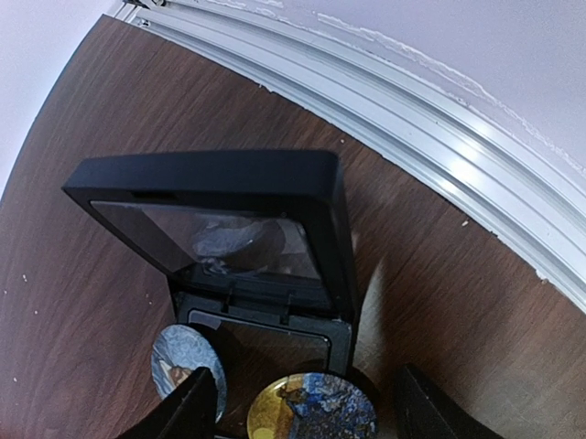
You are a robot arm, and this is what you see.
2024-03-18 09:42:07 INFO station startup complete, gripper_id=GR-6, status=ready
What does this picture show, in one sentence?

It shows a hinged black case standing open on a wood-grain surface, with two round decorated discs by it and gripper fingers at the bottom.

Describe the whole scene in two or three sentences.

An open black case with a clear window in its lid sits on a dark brown wood-grain surface. Two round, patterned discs are near its base, and dark gripper fingers show at the bottom edge. A silvery metal track and a pale wall run along the upper right.

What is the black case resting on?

The black case is on a dark brown wood-grain surface.

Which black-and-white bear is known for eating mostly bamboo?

The giant panda

Of the open black box at (229, 183) and the round brooch at (316, 419), is the latter farther from the camera? (yes/no)

Yes

the depth at the surface at (374, 358)? Tell me briefly.

About 9.8 centimetres from the camera.

Looking at this photo, what's the depth of the surface at (163, 63)? Tell me briefly.

Looks like 16.1 centimetres.

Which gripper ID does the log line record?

The log line records the gripper ID GR-6.

